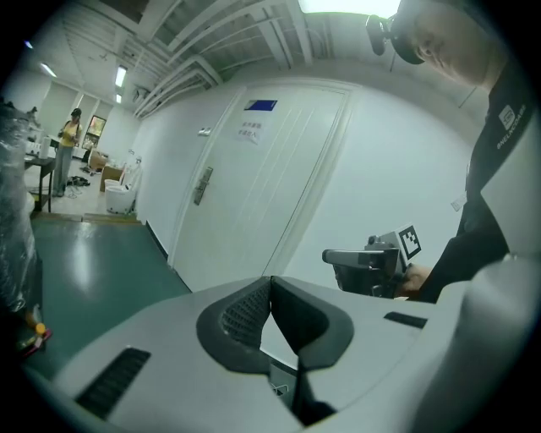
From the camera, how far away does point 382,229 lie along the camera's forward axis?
0.562 meters

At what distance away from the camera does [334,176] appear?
0.683 metres

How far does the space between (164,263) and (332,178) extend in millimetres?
1853

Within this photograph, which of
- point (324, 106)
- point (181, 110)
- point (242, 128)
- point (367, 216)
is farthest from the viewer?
point (181, 110)

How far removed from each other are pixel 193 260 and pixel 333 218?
47.86 inches

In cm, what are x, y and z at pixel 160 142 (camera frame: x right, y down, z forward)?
(-204.8, -134.2, 172.9)

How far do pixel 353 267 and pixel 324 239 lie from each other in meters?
0.511

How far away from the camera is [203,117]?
123.4cm

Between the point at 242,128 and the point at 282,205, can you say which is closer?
the point at 282,205

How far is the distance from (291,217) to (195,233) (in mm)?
875

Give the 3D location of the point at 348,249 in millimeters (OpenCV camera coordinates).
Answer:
(422, 191, 622)

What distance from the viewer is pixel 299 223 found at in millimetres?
735

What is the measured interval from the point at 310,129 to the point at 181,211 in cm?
137.6

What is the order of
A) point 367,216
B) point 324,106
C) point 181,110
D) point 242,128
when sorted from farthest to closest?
1. point 181,110
2. point 242,128
3. point 324,106
4. point 367,216

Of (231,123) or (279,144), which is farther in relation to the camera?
(231,123)

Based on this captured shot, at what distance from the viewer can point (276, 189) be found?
2.641 ft

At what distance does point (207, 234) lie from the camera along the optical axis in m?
1.000

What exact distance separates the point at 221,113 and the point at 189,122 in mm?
668

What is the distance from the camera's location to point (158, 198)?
1.460 m

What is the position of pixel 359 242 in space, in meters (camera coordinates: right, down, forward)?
(0.479, 0.148, 0.604)

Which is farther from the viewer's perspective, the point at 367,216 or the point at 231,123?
the point at 231,123

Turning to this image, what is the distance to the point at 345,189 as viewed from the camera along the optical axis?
65.6 cm

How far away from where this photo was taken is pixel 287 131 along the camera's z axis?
81.2 cm
